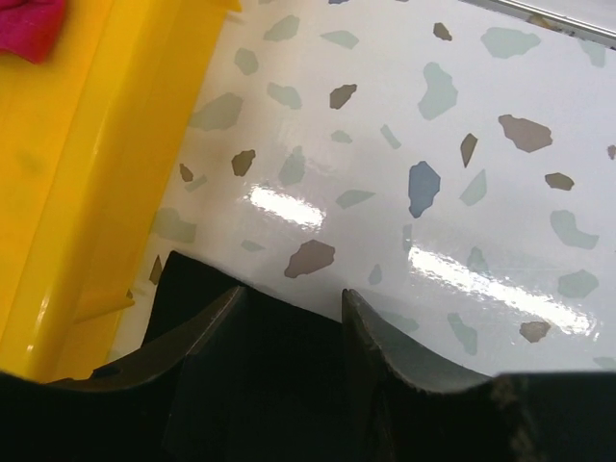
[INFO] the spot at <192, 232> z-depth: 161 mm
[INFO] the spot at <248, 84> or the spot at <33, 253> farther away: The spot at <248, 84>
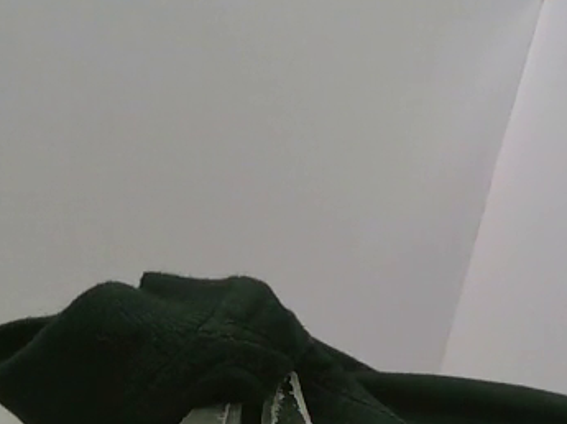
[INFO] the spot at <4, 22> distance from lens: 604 mm
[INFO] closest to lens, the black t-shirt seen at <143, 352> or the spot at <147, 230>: The black t-shirt seen at <143, 352>
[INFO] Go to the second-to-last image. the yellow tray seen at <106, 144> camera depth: 100 mm
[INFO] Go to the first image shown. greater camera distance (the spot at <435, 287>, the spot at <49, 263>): The spot at <435, 287>
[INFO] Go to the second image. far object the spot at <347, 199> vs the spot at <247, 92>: The spot at <347, 199>
